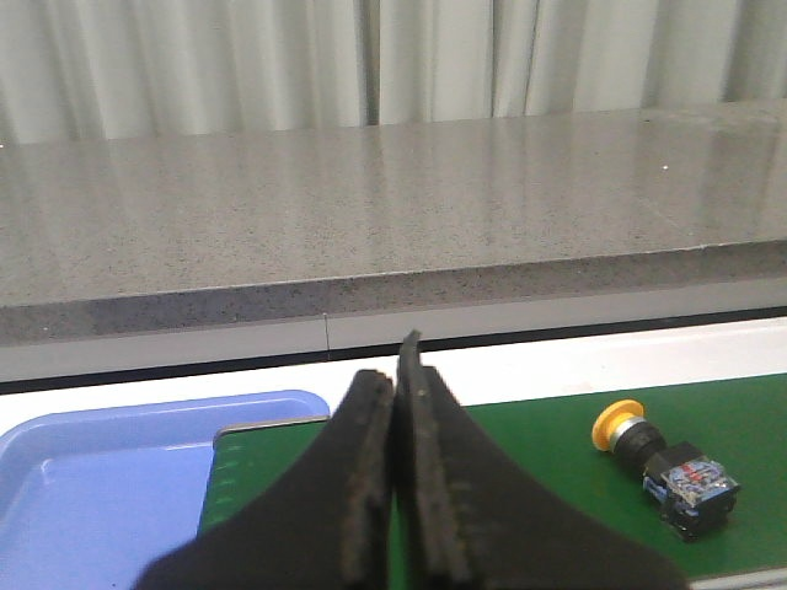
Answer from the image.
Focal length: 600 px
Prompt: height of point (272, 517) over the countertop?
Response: It's 206 mm up.

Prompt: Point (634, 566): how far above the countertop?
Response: It's 207 mm up.

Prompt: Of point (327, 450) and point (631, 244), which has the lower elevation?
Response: It's point (631, 244).

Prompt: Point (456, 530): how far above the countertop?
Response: It's 206 mm up.

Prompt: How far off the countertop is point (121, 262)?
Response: It's 0 mm up.

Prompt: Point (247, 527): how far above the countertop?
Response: It's 206 mm up.

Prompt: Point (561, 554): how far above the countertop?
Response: It's 206 mm up.

